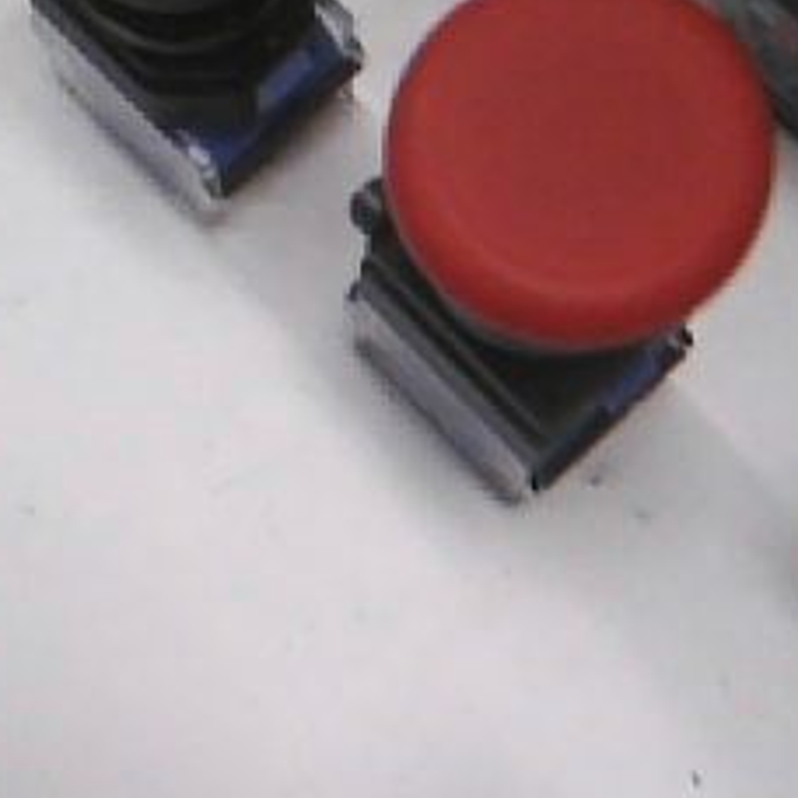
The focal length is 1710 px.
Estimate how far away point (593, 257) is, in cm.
16.7
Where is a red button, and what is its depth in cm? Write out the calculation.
Position in the image: (579, 124)
Opposite edges: (386, 157), (771, 157)
Size in the image = 771 − 386 = 385 px
Real size ≈ 3.8 cm
Depth = focal length × real size ÷ size in the image = 1710 × 3.8 ÷ 385 = 16.9 cm
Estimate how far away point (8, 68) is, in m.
0.250
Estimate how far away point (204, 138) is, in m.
0.225
